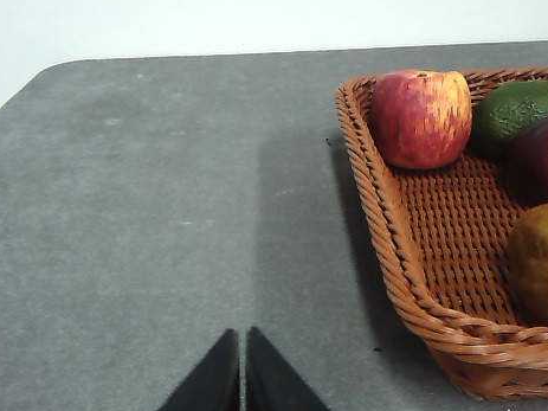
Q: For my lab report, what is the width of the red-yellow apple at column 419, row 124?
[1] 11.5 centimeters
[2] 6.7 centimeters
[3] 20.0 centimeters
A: 2
